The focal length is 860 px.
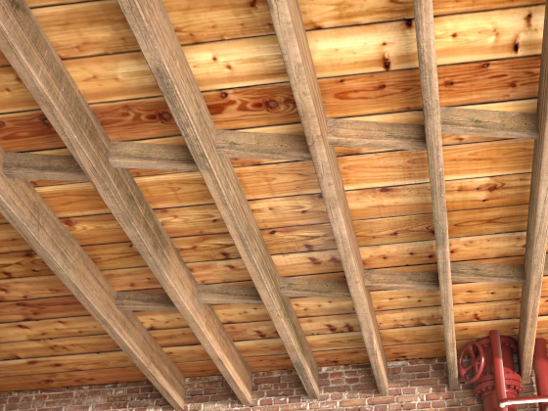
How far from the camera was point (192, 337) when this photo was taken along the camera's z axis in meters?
6.82

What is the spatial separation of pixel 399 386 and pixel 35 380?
3130mm

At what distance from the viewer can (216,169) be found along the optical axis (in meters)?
4.60

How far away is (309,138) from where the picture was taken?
4.31 meters

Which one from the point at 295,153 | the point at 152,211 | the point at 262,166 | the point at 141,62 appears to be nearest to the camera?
the point at 141,62

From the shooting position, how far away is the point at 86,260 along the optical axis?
19.0 ft

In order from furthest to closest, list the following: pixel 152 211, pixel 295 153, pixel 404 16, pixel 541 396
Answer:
pixel 541 396, pixel 152 211, pixel 295 153, pixel 404 16

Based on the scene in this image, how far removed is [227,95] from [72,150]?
0.81 m

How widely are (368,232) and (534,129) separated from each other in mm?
1413

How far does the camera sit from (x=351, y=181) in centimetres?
505

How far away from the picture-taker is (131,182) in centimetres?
505

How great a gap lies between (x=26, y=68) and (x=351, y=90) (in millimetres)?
1518

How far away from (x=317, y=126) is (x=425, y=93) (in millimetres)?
553

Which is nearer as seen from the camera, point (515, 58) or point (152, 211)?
point (515, 58)

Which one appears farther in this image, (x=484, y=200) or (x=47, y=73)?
(x=484, y=200)

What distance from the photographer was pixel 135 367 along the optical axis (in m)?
7.33

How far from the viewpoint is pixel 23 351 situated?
23.3 ft

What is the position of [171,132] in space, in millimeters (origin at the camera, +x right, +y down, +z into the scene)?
(-537, -379, 4736)

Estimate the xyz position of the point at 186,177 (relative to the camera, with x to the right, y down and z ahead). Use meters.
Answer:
(-0.50, -0.15, 5.07)

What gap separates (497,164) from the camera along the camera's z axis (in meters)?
4.87

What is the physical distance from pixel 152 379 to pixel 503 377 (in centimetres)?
275

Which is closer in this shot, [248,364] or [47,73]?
[47,73]

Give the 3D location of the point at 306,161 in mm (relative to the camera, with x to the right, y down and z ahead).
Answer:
(185, -241, 4909)
